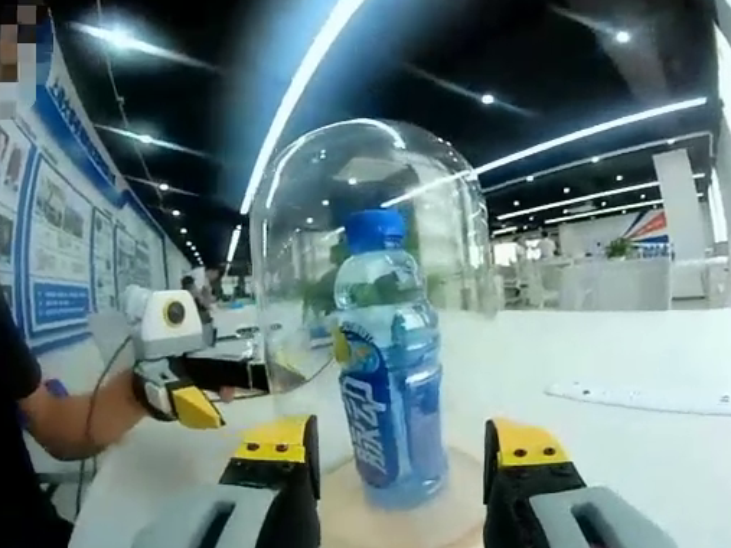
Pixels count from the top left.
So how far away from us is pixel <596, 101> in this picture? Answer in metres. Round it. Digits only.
2.32

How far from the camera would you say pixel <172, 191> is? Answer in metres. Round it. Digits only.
4.09

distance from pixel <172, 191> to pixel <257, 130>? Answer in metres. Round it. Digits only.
2.14

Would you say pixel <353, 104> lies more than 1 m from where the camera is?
Yep.

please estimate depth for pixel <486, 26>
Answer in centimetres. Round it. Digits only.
174

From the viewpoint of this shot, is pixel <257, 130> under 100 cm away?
Nope.

